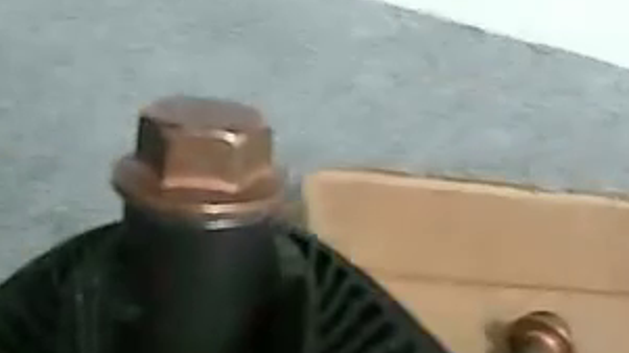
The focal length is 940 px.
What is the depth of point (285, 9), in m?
0.44
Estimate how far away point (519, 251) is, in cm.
30.7
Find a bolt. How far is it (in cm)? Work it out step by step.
Location: (201, 161)
Edge pixels: (135, 150), (274, 167)
Apparent size = sqrt((274 - 135)**2 + (167 - 150)**2) = 140 px
Physical size ~ 1.7 cm
Distance = focal length * physical size / apparent size = 940 * 1.7 / 140 = 11.4 cm
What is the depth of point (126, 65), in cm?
37.2
